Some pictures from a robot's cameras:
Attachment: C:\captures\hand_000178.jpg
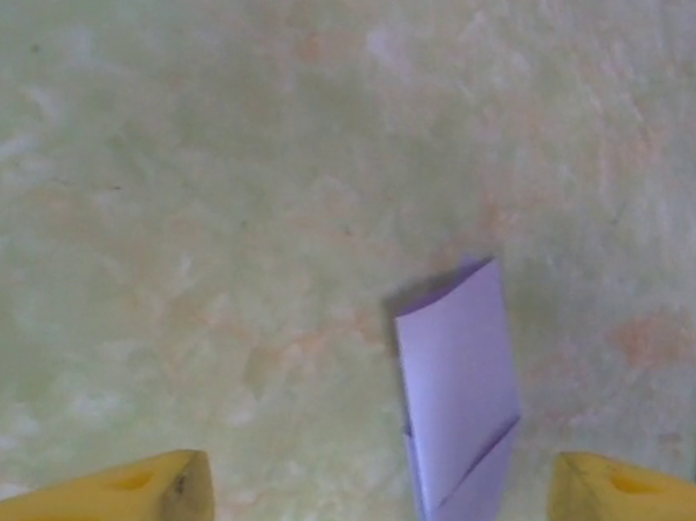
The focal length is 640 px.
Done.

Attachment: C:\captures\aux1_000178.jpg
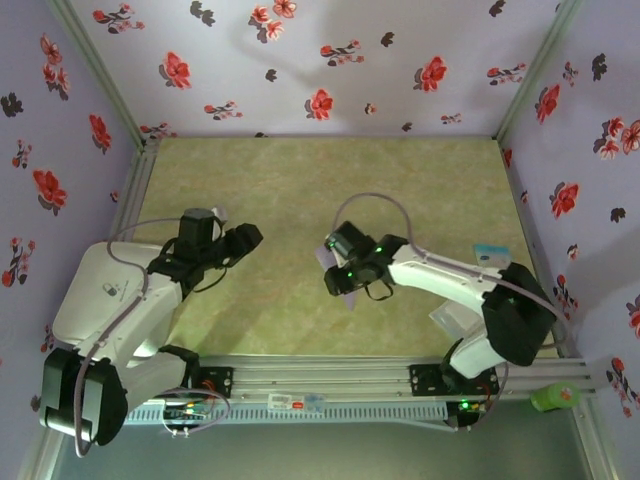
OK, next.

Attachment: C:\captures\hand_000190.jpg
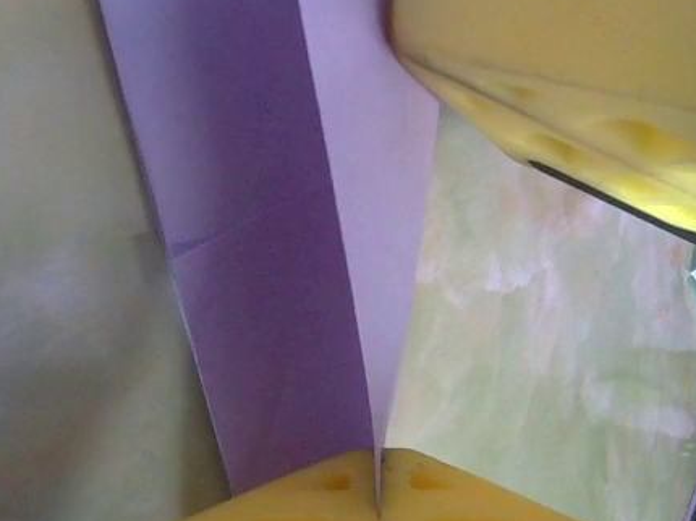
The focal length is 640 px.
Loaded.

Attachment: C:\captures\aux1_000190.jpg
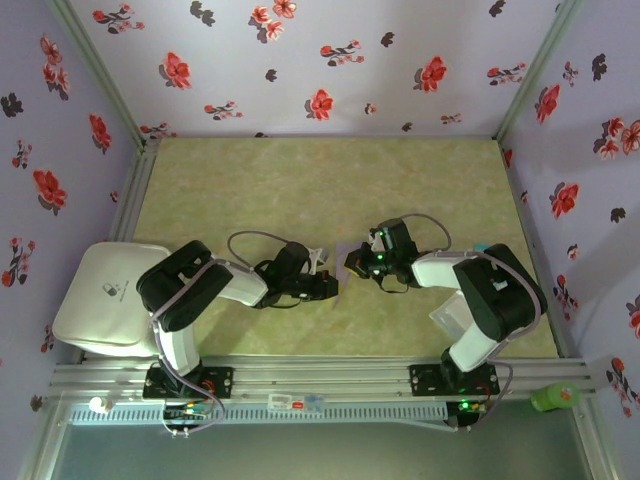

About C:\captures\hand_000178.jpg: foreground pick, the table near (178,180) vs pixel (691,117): The table near (178,180).
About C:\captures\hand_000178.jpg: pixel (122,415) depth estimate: 21.2 cm.
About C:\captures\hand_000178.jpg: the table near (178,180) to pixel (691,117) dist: 52.6 cm.
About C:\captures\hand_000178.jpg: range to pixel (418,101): 31.1 cm.
